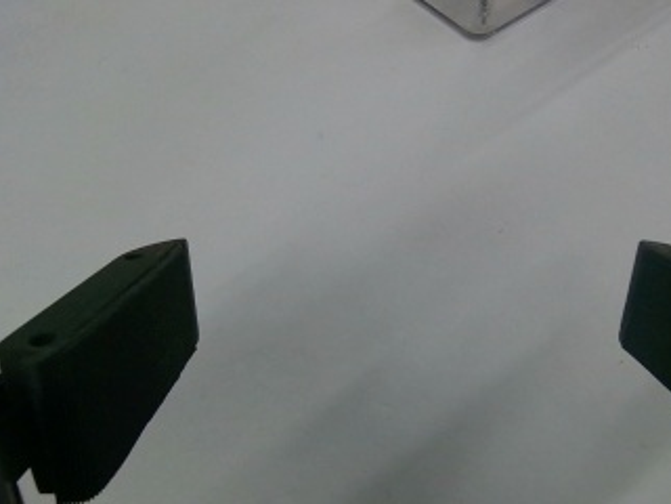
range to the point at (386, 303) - 149 mm
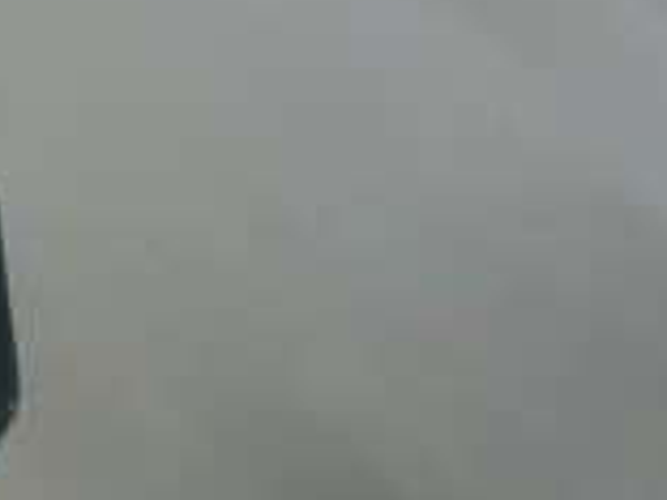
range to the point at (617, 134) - 198 mm
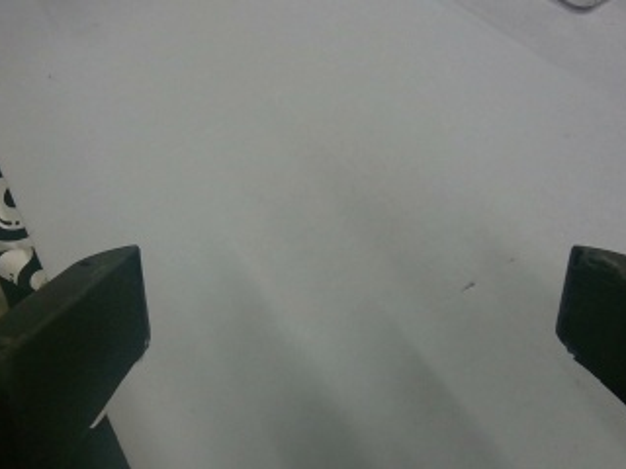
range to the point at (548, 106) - 180 mm
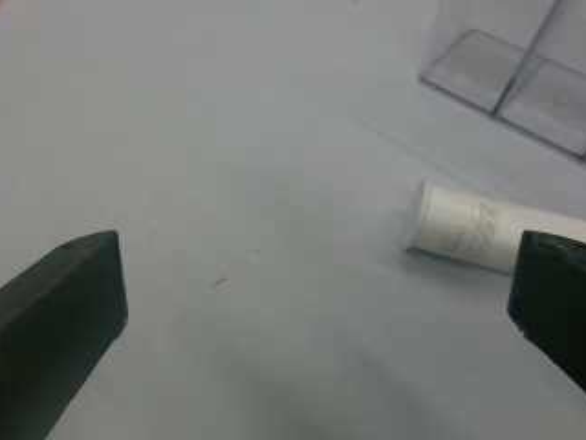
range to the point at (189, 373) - 132 mm
